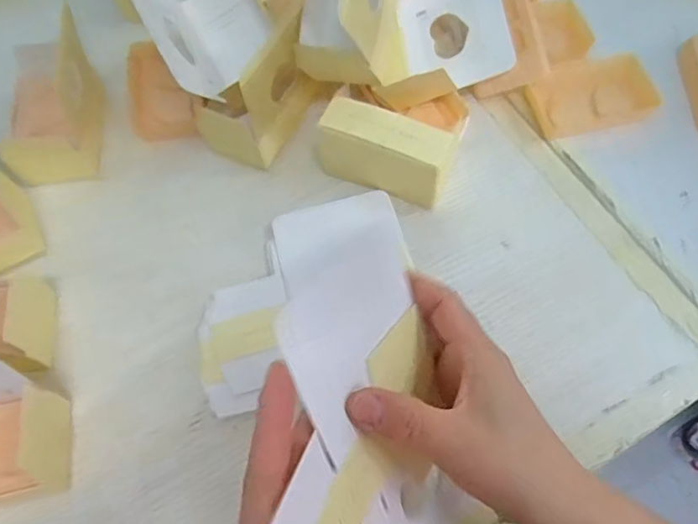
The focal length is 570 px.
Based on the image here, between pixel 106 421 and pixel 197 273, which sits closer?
pixel 106 421

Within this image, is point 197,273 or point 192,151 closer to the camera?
point 197,273

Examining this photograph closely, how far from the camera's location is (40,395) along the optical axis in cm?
36.6

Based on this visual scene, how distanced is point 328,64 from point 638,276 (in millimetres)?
279

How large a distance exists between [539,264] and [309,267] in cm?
17.6

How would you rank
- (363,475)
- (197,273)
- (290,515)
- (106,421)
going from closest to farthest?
(290,515) → (363,475) → (106,421) → (197,273)

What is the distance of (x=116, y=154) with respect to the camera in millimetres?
492

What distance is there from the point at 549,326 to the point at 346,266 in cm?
15.6

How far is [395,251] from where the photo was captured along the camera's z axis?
0.437 meters

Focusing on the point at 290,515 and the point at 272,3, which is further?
the point at 272,3

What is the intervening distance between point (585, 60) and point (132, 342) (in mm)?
435

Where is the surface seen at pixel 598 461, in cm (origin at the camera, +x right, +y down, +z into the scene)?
(16.3, 13.0, 36.7)

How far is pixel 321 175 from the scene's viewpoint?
469 mm

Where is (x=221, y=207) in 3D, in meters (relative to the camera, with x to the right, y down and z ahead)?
(-0.103, -0.044, 0.468)

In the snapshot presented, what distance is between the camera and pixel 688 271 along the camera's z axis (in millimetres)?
421

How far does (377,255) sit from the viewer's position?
1.432ft

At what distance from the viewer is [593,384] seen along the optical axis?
1.281 feet

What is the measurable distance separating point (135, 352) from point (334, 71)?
24.7cm

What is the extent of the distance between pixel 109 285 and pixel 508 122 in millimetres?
351

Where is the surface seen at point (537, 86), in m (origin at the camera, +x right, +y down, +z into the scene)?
(0.161, -0.150, 0.482)

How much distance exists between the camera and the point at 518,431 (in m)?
0.263

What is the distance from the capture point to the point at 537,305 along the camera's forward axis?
421 mm

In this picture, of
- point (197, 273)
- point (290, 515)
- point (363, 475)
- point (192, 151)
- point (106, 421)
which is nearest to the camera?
point (290, 515)
